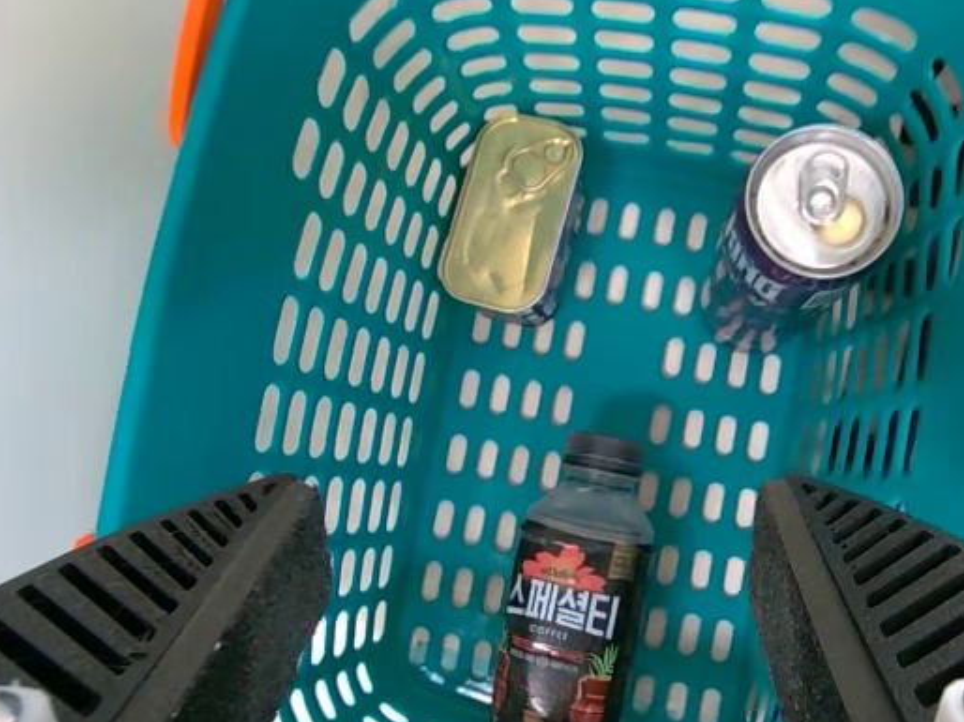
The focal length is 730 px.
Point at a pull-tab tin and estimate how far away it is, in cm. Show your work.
Pixel: (516, 216)
Edges: (484, 310), (542, 118)
Apparent size = sqrt((542 - 484)^2 + (310 - 118)^2) = 201 px
Physical size ≈ 10.2 cm
Depth = focal length * physical size / apparent size = 730 * 10.2 / 201 = 37.0 cm
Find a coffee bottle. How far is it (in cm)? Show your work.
Pixel: (574, 631)
Edges: (507, 596), (634, 621)
Apparent size = sqrt((634 - 507)^2 + (621 - 596)^2) = 129 px
Physical size ≈ 6.0 cm
Depth = focal length * physical size / apparent size = 730 * 6.0 / 129 = 34.0 cm
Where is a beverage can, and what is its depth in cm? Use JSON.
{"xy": [818, 214], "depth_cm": 25.4}
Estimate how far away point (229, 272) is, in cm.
23.8
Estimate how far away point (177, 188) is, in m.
0.214
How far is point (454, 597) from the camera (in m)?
0.408
